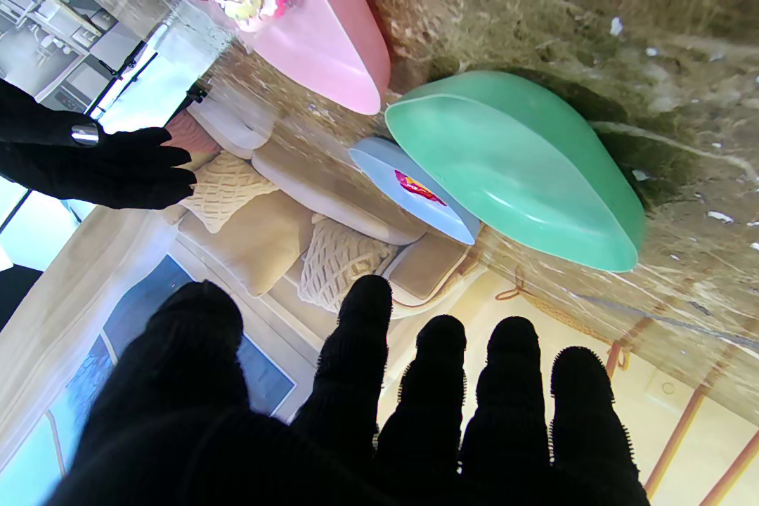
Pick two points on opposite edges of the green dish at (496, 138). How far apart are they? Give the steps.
Real size ≈ 12.4 cm
Opposite edges: (435, 81), (635, 265)
Size in the image = √((635 - 435)² + (265 - 81)²) = 272 px
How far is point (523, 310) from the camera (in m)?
0.57
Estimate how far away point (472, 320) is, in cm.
59.8
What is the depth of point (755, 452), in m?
0.44
